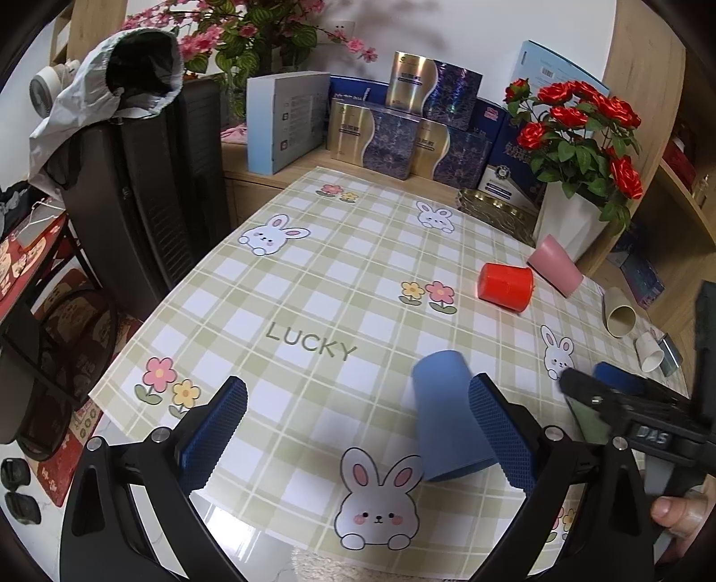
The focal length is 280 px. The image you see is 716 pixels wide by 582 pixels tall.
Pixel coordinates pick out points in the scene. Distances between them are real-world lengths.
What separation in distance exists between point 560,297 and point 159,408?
606 mm

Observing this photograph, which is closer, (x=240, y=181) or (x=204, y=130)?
(x=204, y=130)

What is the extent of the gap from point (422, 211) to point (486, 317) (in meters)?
0.25

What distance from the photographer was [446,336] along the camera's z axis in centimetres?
30.8

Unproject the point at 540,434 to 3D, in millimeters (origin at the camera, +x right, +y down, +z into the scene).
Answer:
(58, 43, 65)

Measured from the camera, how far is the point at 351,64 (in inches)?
24.86

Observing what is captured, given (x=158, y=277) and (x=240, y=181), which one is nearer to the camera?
(x=158, y=277)

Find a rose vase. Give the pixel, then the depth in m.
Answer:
[564,215], 0.421 m

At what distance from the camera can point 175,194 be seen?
44.5 centimetres

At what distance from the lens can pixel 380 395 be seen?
0.818 ft

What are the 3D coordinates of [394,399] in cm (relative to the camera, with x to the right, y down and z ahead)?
(3.6, 9.7, 24.9)

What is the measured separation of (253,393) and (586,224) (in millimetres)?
620

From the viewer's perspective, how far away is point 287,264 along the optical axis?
13.59 inches

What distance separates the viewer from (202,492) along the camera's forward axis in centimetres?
15.9

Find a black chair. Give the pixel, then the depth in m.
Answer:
(148, 193), 0.375 m

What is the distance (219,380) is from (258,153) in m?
0.52

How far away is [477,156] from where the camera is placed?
1.920 feet

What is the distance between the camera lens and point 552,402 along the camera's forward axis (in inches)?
10.30

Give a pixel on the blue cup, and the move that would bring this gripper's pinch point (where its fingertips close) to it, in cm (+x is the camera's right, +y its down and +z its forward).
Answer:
(450, 417), offset (7.5, 6.0, 6.6)

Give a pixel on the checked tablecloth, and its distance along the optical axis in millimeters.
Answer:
(313, 314), 300 millimeters

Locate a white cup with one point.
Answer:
[649,354]

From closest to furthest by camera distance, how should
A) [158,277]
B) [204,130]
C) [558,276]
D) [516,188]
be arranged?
[558,276] → [204,130] → [158,277] → [516,188]
